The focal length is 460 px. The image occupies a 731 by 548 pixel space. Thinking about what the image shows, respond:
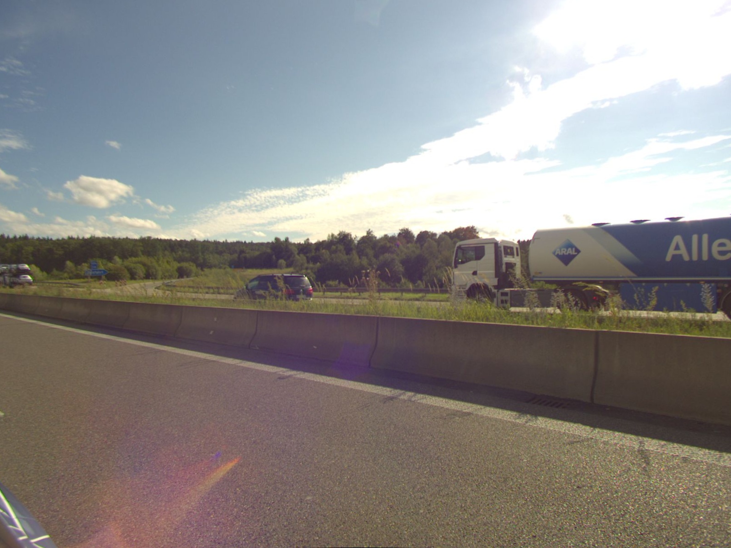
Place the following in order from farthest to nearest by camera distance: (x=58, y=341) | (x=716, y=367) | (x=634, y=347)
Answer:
(x=58, y=341)
(x=634, y=347)
(x=716, y=367)

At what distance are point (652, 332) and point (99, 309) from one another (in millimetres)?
17133

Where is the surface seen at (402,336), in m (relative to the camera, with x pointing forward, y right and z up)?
(7.51, 0.61, -1.00)

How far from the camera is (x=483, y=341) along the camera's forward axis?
6.51 m

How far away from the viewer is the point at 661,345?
513cm

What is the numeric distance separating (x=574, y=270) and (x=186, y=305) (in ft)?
43.1

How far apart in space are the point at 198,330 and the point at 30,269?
249ft

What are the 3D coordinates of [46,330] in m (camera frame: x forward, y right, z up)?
(14.59, -10.22, -1.76)

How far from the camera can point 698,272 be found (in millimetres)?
13993

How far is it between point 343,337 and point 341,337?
0.05 m

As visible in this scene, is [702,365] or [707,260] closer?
[702,365]

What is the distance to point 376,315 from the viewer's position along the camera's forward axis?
8.47 m

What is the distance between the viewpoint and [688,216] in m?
14.8

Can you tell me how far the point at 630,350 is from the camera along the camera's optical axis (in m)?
5.34

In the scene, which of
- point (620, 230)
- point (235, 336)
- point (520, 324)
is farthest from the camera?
point (620, 230)

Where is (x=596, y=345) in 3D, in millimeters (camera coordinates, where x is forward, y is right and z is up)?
(5581, 2830, -846)

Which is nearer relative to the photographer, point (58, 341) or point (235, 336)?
point (235, 336)

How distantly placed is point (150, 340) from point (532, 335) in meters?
9.70

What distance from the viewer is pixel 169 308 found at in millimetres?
12876

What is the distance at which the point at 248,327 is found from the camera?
406 inches

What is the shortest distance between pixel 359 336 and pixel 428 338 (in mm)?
1468

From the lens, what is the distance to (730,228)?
13.5m
